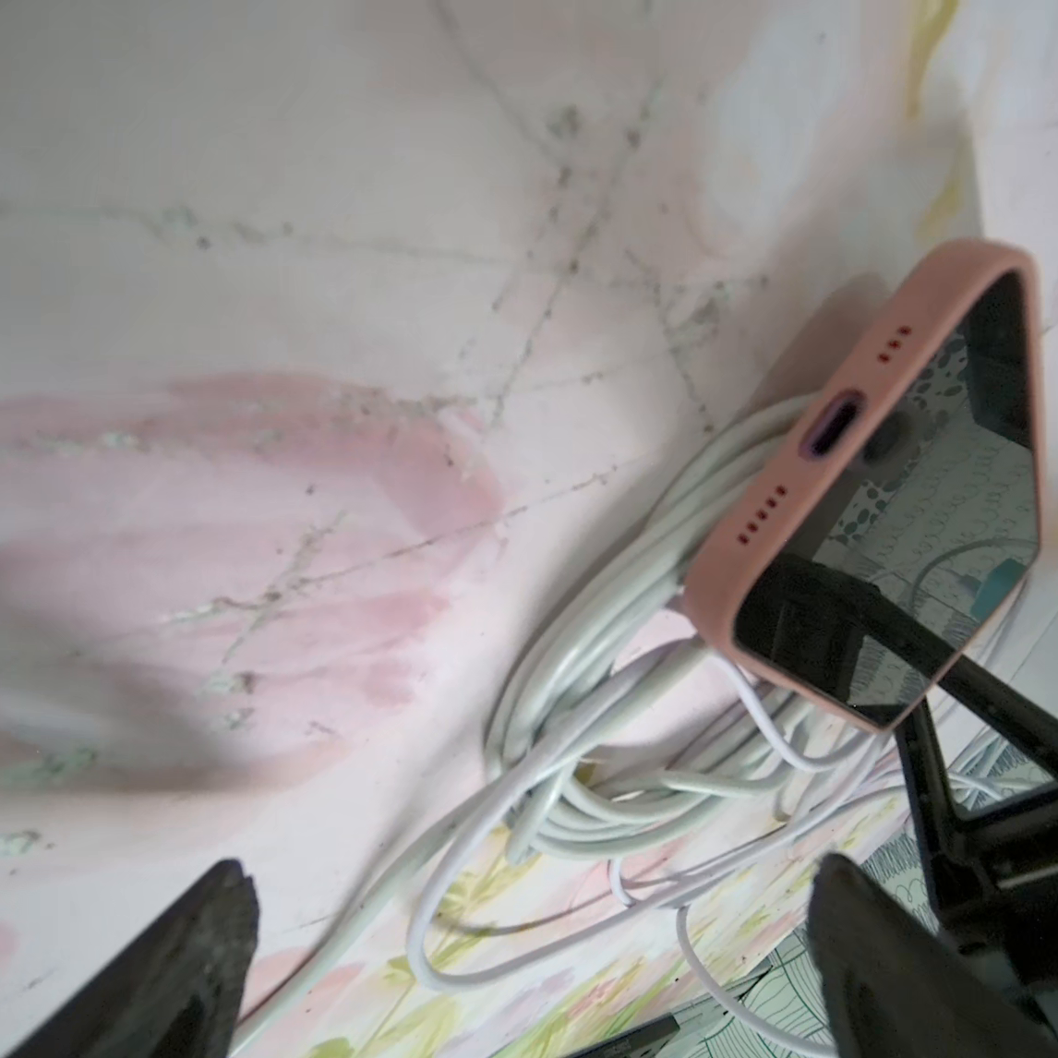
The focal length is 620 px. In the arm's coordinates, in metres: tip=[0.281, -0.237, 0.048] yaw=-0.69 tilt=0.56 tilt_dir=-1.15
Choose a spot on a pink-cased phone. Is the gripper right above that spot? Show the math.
Pink-cased phone: at (964, 267)
Spot straight below the gripper: (435, 702)
Offset right in the image: about 0.085 m
Offset up in the image: about 0.069 m
Image right, in the arm's axes = (cos(yaw), sin(yaw)) = (cos(-0.69), sin(-0.69)) = (0.771, -0.637)
Image up, in the arm's axes = (-sin(yaw), cos(yaw)) = (0.637, 0.771)
Move = offset right * image right + offset up * image up = 0.085 * (0.771, -0.637) + 0.069 * (0.637, 0.771) = (0.109, -0.001) m
New position = tip + move = (0.281, -0.237) + (0.109, -0.001) = (0.390, -0.238) m
Distance to move = sqrt(0.109^2 + (-0.001)^2) = 0.109 m
Lined up (within 0.02 m)? 0.109 >= 0.02, so no
